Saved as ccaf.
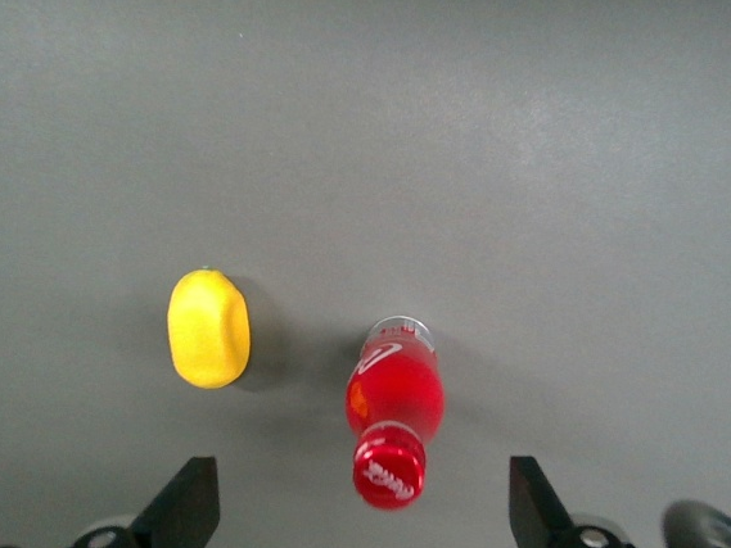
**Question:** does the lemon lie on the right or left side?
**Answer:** left

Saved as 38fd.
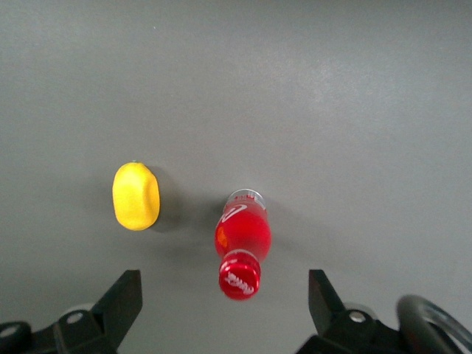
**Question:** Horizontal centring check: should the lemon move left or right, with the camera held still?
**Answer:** right

